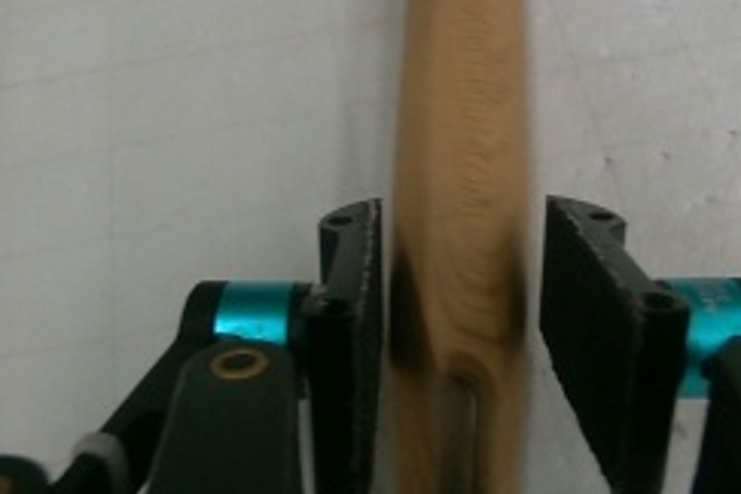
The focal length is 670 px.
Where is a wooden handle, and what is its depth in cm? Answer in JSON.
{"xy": [461, 132], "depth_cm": 9.8}
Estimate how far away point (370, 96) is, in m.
0.136
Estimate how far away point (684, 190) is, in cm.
12.5
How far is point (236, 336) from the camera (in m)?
0.074
